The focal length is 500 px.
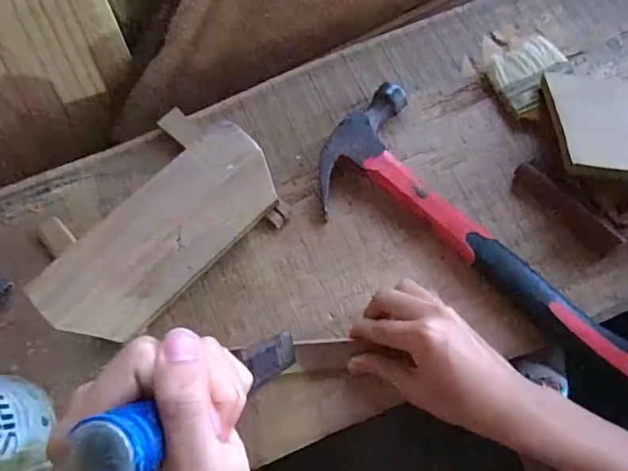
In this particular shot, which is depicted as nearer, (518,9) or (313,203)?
(313,203)

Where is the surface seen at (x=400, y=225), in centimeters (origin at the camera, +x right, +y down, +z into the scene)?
(7.4, -0.8, 42.7)

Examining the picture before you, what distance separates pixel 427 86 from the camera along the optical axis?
1.524ft

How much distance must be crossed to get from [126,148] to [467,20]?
34.5 centimetres

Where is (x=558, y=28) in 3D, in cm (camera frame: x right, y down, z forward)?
(23.5, -19.9, 47.0)

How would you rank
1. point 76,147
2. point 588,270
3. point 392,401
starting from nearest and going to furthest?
point 392,401 < point 588,270 < point 76,147

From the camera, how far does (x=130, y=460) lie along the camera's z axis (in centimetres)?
16.6

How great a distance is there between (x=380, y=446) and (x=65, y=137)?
55.9 centimetres

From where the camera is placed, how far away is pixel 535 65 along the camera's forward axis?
0.447 meters

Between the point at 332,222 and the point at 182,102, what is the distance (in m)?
0.227

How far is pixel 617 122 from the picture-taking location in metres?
0.417

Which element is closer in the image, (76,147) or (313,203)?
(313,203)

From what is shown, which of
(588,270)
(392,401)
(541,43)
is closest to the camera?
(392,401)

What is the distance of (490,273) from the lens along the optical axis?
1.322 ft

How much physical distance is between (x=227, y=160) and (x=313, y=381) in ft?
0.591

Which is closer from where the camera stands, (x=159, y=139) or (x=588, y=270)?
(x=588, y=270)

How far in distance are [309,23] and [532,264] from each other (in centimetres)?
32.1

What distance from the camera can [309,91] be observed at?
1.537 feet

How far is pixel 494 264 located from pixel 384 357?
0.122 m

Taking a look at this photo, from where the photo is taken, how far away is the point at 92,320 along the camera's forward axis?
33.0 cm

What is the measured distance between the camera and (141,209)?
329 millimetres

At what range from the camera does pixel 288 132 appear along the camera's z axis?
456mm

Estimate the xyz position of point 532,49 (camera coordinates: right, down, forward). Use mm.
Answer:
(200, -170, 449)
